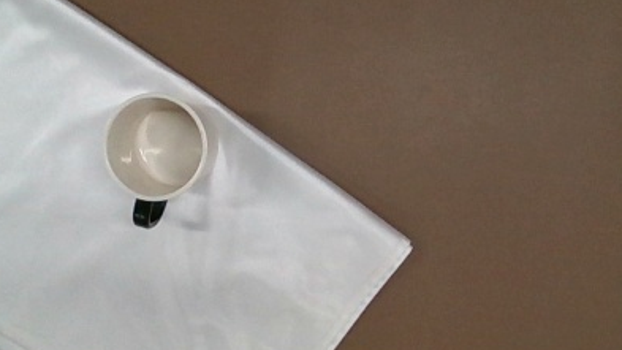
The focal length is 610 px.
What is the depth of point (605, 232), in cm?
60.7
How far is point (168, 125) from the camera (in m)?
0.616
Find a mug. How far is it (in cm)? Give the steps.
Pixel: (157, 136)
Edge pixels: (122, 183), (192, 109)
Apparent size = √((192 - 122)² + (183 - 109)²) = 102 px
Actual size ≈ 10.0 cm
Depth = focal length × actual size / apparent size = 610 × 10.0 / 102 = 59.8 cm
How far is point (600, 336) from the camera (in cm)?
61.1
